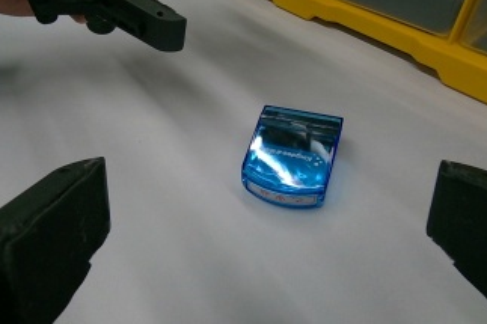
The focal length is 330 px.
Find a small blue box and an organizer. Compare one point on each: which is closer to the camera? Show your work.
Small blue box: pixel (290, 158), depth ≈ 18.0 cm
Organizer: pixel (462, 14), depth ≈ 21.5 cm
Comparison: 18.0 < 21.5
Closer: small blue box
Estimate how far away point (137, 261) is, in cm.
16.9
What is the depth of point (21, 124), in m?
0.256
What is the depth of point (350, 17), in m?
0.283
